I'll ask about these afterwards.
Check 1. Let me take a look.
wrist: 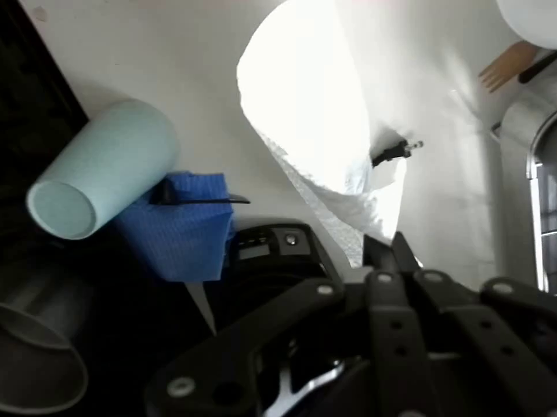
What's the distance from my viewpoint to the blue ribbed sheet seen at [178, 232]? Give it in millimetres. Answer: 537 millimetres
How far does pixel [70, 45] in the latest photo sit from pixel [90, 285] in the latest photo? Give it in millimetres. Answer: 296 millimetres
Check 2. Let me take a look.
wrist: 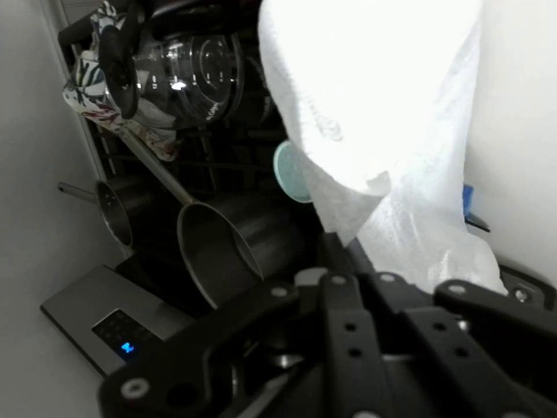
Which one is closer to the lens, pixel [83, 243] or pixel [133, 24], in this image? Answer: Pixel [133, 24]
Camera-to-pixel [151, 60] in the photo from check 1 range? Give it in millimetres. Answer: 444 millimetres
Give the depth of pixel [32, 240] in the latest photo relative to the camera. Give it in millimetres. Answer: 994 millimetres
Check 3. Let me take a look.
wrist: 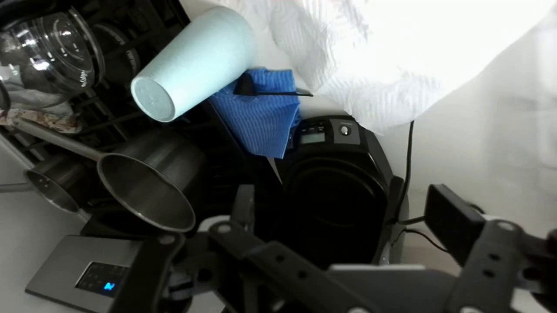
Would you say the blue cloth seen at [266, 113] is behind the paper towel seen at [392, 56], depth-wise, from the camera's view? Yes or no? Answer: Yes
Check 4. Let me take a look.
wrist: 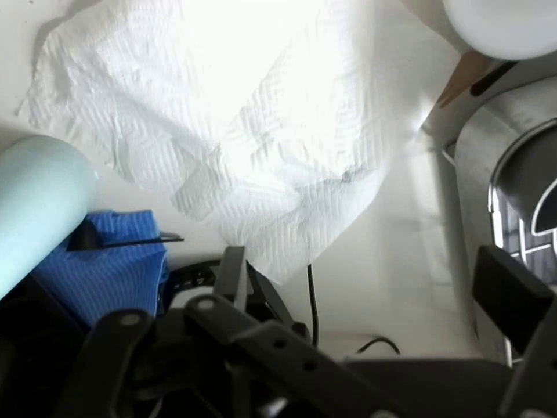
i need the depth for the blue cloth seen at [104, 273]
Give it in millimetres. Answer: 468 millimetres
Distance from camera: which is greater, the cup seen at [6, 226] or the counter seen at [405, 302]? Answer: The counter
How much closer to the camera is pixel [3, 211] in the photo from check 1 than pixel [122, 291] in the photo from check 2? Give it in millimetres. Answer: 388 millimetres
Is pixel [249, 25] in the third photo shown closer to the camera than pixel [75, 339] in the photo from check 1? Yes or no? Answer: Yes
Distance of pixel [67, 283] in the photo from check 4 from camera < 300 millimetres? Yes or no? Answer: No
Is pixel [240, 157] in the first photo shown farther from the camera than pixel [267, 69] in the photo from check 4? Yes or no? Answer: Yes
